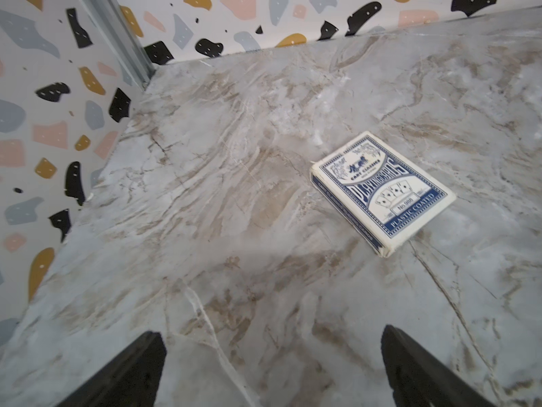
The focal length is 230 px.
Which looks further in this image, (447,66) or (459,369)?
(447,66)

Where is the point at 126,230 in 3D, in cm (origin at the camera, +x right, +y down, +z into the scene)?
(-14.4, 2.5, 22.9)

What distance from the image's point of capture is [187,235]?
21.2 cm

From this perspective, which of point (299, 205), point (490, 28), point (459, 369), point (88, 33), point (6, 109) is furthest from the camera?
point (88, 33)

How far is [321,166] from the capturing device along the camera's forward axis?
19.9 centimetres

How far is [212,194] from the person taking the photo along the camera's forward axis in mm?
231

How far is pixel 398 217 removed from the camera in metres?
0.16

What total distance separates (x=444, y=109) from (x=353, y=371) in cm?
24.3

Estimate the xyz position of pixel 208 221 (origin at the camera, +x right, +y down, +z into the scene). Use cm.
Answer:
(-5.9, 1.6, 21.5)

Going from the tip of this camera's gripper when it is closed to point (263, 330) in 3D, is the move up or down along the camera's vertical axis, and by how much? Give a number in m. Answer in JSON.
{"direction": "down", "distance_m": 0.031}

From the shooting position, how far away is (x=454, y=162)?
0.20 meters

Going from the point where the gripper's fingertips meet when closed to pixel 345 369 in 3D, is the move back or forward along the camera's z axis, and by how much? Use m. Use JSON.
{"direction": "forward", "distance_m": 0.046}

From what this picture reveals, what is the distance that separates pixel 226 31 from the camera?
372 mm

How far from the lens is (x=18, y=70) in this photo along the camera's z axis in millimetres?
274

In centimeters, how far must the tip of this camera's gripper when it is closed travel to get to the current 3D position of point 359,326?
8.5

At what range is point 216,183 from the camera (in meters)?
0.24

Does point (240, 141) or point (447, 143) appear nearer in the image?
point (447, 143)

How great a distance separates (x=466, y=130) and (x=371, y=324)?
0.633 ft

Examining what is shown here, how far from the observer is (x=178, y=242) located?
21.0cm

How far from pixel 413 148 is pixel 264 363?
0.21 metres

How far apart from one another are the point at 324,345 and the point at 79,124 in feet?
1.35

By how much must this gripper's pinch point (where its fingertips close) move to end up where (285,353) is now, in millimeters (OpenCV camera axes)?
(8, 41, 57)

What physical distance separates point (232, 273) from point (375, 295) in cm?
10.9

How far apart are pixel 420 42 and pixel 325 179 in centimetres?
25.3

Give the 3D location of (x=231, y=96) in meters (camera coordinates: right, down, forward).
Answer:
(-0.052, -0.133, 0.311)

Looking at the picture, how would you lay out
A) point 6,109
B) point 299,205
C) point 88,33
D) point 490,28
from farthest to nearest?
point 88,33, point 490,28, point 6,109, point 299,205

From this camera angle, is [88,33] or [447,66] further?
[88,33]
